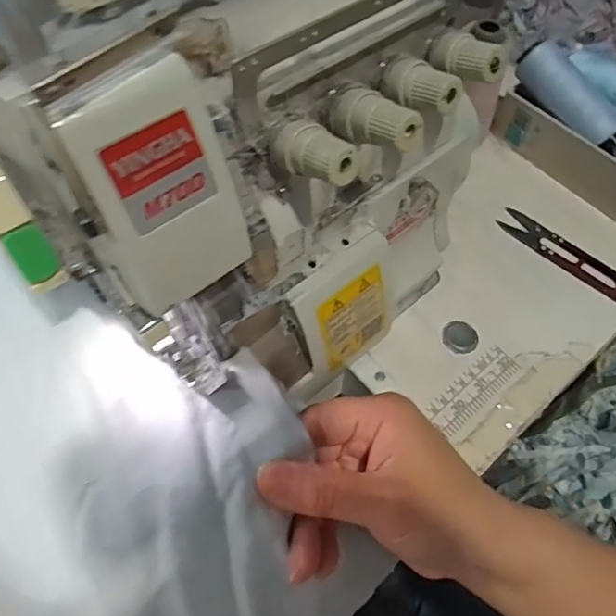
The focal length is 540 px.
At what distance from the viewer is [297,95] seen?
0.744ft

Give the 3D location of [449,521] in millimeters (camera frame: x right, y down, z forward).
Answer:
(63, 94, 239)

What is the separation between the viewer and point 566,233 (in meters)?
0.446

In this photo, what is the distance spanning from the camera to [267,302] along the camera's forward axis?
28.9 centimetres

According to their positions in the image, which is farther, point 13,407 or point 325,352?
point 325,352

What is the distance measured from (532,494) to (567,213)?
1.627ft

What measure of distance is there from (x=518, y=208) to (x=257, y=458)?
332 mm

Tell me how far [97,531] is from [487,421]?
252 mm

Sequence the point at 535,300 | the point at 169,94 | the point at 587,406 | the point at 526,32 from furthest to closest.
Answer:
the point at 526,32 > the point at 587,406 > the point at 535,300 > the point at 169,94

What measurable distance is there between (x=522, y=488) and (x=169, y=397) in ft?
2.326

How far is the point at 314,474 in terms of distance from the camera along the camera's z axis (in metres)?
0.245

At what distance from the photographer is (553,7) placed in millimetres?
1732

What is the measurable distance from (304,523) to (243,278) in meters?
0.118

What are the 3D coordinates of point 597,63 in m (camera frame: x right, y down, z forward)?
(0.265, -0.225, 0.471)

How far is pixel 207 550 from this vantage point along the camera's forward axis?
238 millimetres

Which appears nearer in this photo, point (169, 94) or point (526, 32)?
point (169, 94)

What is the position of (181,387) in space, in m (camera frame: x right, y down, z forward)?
(-0.060, 0.037, 0.259)

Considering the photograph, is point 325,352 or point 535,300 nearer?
point 325,352

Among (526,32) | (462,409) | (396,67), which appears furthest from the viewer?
(526,32)

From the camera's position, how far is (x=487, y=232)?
448mm

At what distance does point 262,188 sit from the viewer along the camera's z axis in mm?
236

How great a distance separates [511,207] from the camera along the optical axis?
0.457 m

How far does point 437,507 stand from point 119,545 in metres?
0.135
